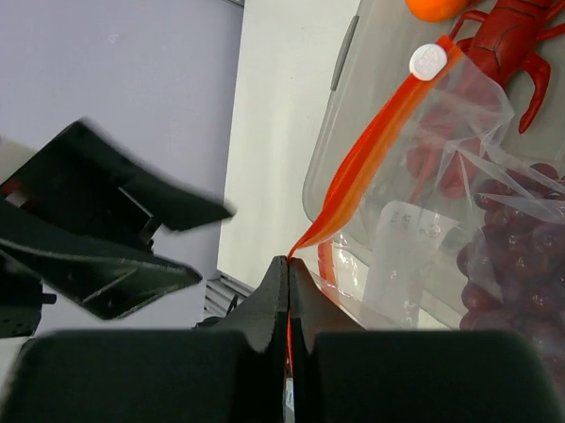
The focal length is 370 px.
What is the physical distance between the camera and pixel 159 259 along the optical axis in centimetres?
21.3

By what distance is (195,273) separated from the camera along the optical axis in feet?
0.698

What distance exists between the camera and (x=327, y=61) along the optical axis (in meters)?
0.623

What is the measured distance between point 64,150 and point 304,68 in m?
0.530

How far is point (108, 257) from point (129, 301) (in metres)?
0.034

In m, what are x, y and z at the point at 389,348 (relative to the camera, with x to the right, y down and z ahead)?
(0.010, 0.012, 0.033)

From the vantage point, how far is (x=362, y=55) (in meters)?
0.450

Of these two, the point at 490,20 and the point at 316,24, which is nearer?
the point at 490,20

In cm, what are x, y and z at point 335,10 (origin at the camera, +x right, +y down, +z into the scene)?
(8.9, -33.7, 61.6)

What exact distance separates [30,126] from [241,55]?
47.9 cm

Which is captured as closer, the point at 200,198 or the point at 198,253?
the point at 200,198

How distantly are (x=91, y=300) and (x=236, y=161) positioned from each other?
0.687 meters

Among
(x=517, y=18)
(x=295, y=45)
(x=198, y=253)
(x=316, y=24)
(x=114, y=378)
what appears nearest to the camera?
(x=114, y=378)

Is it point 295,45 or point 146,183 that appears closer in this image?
point 146,183

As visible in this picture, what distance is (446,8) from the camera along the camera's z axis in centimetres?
39.5

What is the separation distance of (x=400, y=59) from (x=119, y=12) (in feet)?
2.116

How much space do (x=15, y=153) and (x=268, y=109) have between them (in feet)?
1.954

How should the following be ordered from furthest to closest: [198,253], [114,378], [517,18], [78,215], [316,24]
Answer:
1. [198,253]
2. [316,24]
3. [517,18]
4. [78,215]
5. [114,378]

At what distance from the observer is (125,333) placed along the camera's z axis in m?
0.035

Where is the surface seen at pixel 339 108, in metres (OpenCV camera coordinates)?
(0.070, -0.128, 0.458)

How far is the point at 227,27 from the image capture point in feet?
3.065

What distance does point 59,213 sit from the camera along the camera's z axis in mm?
222

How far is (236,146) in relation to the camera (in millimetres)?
889
